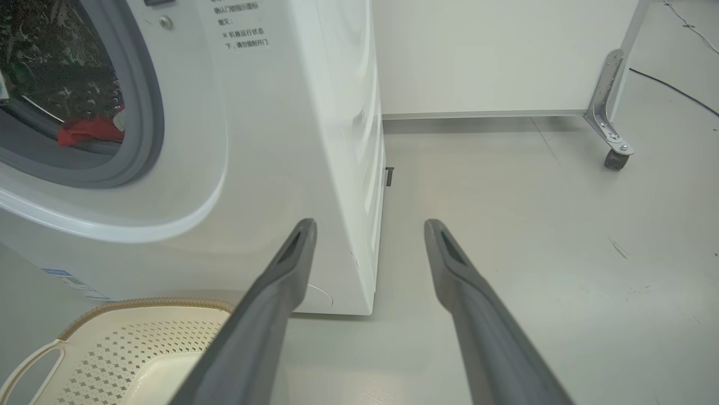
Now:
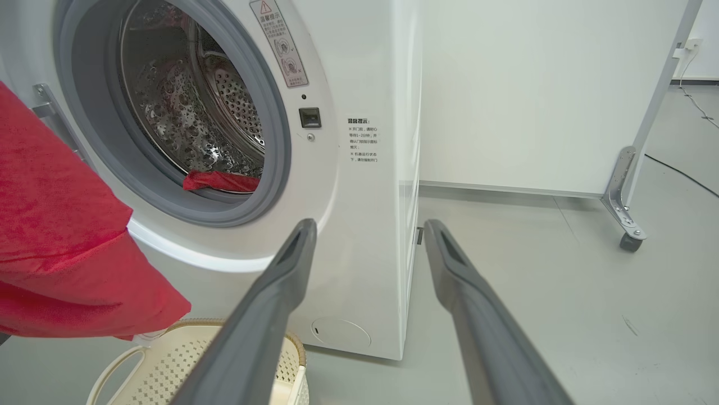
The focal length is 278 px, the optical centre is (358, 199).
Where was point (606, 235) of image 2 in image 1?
[590, 154]
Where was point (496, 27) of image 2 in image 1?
out of view
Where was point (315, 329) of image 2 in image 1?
hidden
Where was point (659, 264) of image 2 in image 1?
[646, 180]
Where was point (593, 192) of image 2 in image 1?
[576, 109]
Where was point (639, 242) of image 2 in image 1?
[625, 158]
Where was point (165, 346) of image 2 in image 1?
[90, 336]
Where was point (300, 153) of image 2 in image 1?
[160, 51]
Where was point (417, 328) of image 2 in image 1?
[388, 277]
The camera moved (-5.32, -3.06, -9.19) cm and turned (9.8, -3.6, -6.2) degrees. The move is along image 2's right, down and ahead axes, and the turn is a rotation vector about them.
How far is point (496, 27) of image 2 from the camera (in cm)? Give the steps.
In image 1: out of view, so can't triangulate
Estimated depth ≈ 62.5 cm
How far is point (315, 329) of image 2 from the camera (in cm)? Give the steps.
In image 1: hidden, so can't triangulate
Estimated depth ≈ 47.8 cm
